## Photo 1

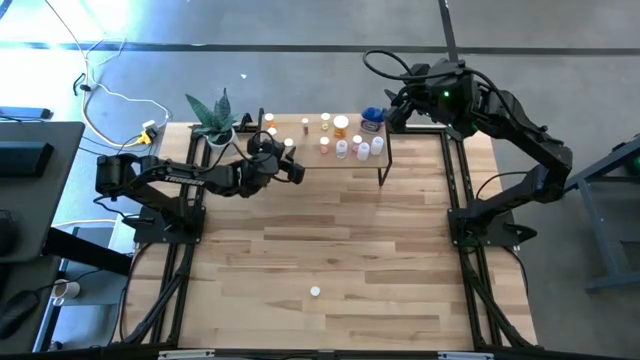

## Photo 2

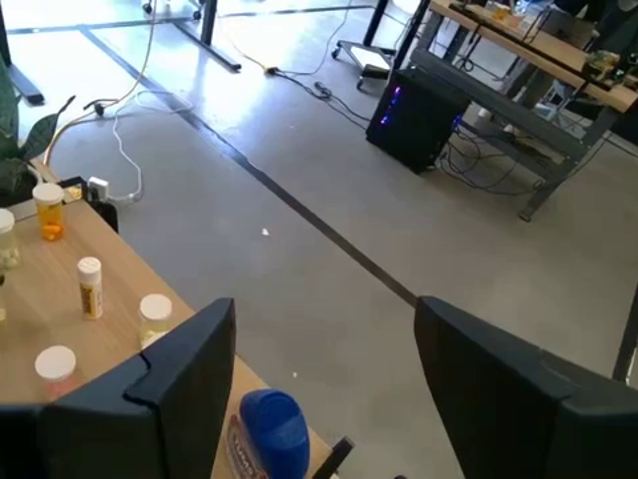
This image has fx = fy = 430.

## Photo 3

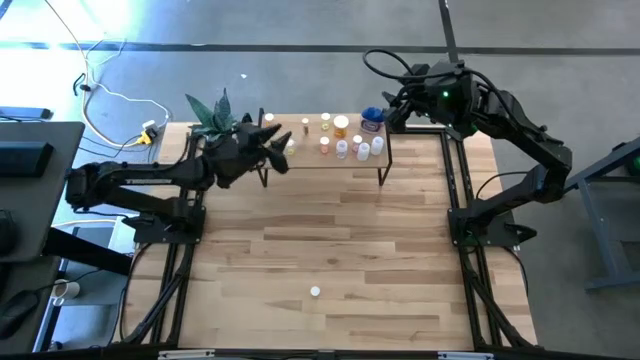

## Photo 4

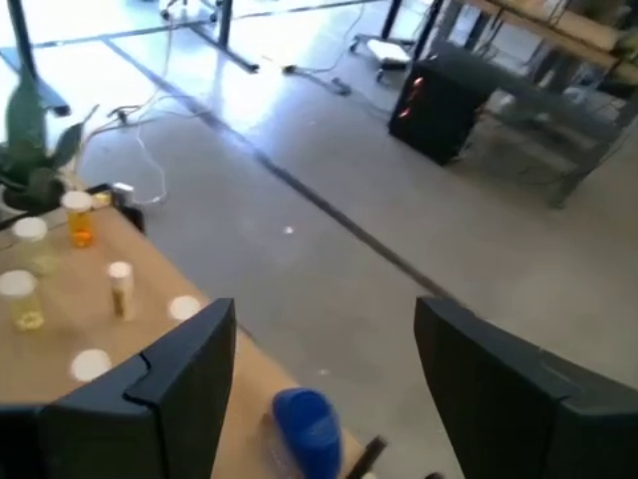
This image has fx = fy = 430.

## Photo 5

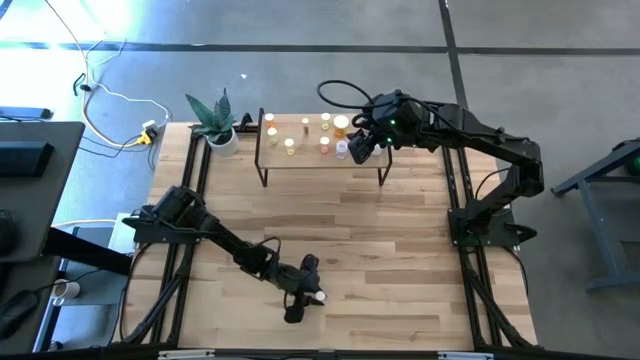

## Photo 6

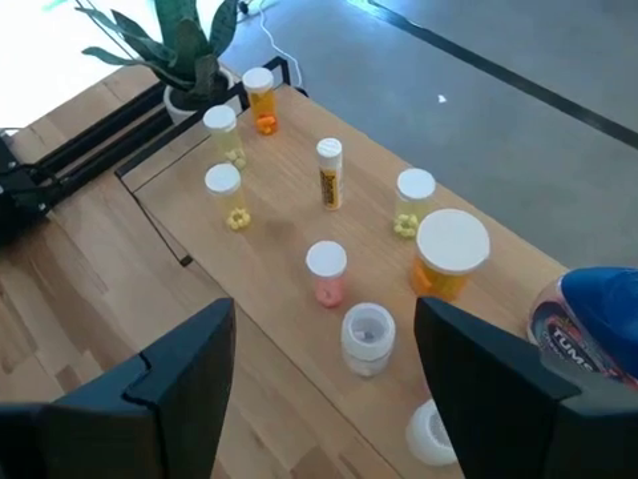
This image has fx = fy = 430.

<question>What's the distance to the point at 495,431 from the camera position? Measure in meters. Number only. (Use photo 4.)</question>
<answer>0.08</answer>
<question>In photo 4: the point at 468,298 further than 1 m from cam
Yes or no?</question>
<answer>yes</answer>
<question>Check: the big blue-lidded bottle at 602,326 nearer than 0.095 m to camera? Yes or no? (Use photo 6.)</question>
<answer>no</answer>
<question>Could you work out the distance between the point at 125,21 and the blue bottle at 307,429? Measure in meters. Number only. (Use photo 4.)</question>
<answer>3.71</answer>
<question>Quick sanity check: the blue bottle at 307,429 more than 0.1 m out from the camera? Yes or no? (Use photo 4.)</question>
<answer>yes</answer>
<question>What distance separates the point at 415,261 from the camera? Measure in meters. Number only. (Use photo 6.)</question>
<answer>0.32</answer>
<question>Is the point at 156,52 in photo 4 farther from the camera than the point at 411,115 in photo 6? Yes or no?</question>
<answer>yes</answer>
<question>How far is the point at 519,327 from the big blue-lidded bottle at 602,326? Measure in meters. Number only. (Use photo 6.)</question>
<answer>0.09</answer>
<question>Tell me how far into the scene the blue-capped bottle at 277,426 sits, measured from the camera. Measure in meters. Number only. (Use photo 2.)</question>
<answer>0.29</answer>
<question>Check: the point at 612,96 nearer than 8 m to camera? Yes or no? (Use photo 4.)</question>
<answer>yes</answer>
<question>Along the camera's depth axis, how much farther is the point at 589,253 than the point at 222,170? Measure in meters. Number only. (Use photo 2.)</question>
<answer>0.61</answer>
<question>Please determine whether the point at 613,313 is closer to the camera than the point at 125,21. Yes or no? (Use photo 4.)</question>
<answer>yes</answer>
